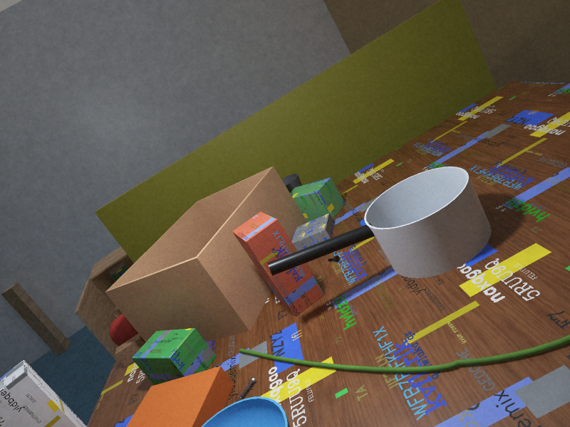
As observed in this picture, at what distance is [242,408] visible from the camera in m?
0.585

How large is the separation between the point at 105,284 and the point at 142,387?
4.911ft

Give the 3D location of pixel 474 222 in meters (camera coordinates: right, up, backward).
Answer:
(0.273, -0.013, -0.654)

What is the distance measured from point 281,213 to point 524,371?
2.143 ft

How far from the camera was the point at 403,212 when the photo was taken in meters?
0.800

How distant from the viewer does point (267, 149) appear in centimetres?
135.2

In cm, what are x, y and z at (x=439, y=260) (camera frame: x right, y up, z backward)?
(22.3, -6.7, -65.5)

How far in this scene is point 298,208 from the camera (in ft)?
3.655

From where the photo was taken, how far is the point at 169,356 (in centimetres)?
74.6

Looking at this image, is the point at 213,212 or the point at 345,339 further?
the point at 213,212

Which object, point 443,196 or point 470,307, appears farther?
point 443,196

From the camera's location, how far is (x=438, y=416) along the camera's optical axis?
1.523ft

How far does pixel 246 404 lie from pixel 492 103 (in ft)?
3.199

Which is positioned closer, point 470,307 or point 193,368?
point 470,307

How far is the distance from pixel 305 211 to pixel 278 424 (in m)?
0.622

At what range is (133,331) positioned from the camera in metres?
1.029

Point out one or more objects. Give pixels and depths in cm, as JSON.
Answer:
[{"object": "box", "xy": [129, 349], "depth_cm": 96.9}]

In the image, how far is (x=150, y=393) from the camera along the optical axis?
2.421 feet
